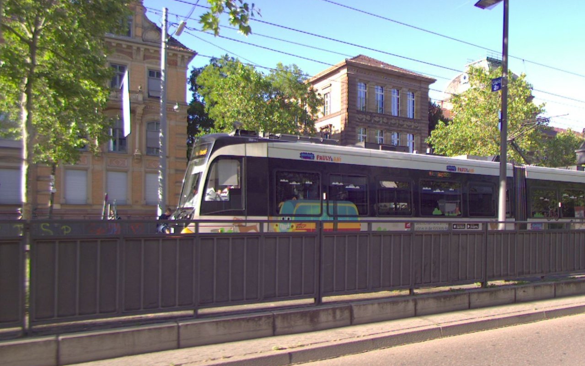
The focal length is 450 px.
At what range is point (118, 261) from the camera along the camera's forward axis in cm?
420

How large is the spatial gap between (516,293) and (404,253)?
2.25 metres

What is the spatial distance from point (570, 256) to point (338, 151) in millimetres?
7244

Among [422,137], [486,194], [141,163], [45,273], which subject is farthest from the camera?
[422,137]

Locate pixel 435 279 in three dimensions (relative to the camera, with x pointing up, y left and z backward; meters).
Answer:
(-1.27, -1.97, -6.01)

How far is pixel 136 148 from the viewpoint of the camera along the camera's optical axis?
119ft

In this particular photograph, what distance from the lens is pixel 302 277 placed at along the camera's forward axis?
5.07 m

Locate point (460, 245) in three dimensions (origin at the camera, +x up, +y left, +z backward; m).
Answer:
(-0.86, -2.40, -6.27)

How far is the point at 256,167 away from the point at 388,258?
7.19 meters

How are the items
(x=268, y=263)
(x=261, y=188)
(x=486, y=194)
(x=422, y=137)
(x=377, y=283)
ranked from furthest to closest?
(x=422, y=137) > (x=486, y=194) > (x=261, y=188) > (x=377, y=283) > (x=268, y=263)

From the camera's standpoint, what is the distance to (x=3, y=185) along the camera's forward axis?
34482 millimetres

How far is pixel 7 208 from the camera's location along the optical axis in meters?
34.0

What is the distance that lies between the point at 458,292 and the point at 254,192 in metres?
7.24

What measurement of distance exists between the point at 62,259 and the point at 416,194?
12.4 m

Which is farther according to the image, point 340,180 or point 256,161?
point 340,180

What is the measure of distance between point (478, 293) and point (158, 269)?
4.37 meters

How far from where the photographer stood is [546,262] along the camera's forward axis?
7190 millimetres

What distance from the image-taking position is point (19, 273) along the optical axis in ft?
12.5

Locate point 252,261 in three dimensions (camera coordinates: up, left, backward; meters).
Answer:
(-0.80, 0.43, -4.81)

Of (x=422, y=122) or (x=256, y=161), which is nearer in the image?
(x=256, y=161)

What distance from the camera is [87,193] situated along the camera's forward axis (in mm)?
34835

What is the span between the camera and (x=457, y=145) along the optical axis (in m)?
43.0

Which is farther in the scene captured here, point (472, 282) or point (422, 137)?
point (422, 137)
